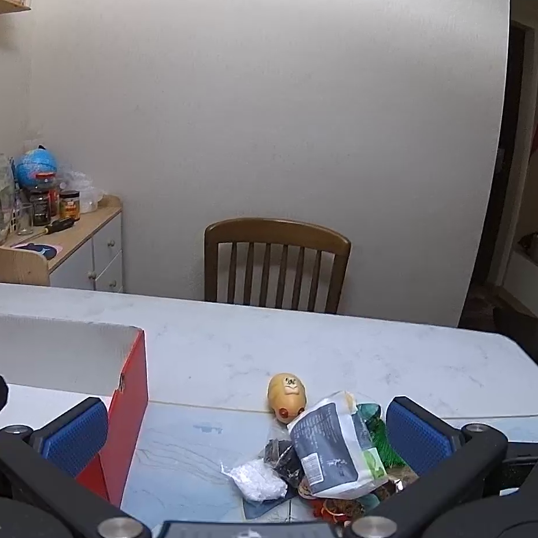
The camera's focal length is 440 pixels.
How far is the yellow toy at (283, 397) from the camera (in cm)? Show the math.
Actual size ≈ 4.9 cm
Endpoints: (269, 406), (303, 385)
Size in the image = √((303 - 269)² + (406 - 385)²) = 40 px
Distance from the camera = focal length × actual size / size in the image = 440 × 4.9 / 40 = 53.9 cm
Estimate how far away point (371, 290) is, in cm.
149.7
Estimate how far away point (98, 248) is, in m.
1.18
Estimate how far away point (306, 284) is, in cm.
139.9
